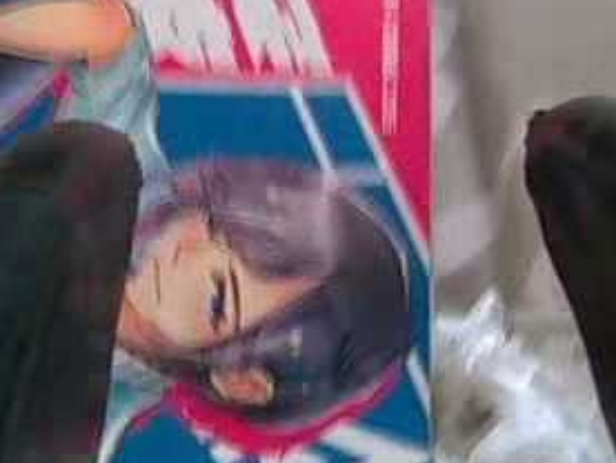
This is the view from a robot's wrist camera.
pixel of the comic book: (263, 268)
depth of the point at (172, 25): 18.3 centimetres
